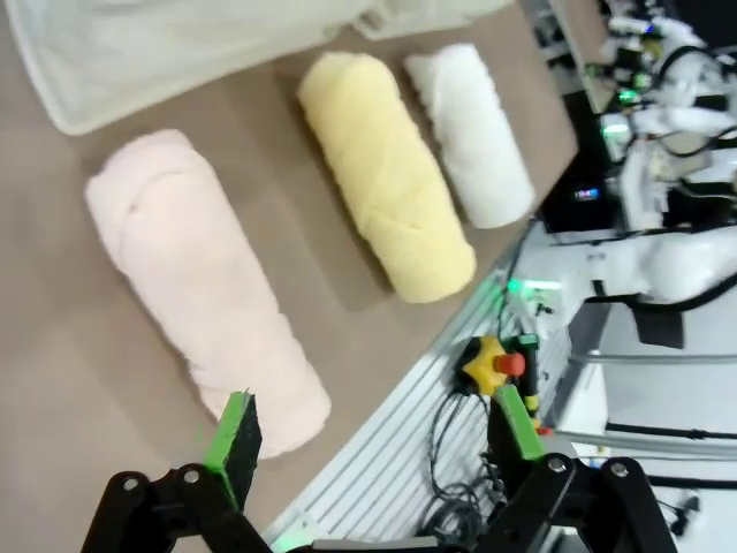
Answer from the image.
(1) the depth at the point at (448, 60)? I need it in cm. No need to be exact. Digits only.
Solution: 39
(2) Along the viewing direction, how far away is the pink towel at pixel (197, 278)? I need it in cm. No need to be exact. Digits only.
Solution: 21
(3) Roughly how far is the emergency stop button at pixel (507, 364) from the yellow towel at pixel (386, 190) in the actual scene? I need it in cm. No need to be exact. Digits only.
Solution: 45
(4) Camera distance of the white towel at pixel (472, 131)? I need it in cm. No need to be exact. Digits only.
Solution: 42
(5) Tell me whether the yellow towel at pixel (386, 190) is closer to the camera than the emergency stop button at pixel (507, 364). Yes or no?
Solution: yes
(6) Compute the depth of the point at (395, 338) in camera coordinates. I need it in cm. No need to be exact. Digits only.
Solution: 40
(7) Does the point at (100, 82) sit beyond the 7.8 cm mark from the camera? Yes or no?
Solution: yes
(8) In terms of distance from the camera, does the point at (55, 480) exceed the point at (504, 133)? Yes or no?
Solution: no
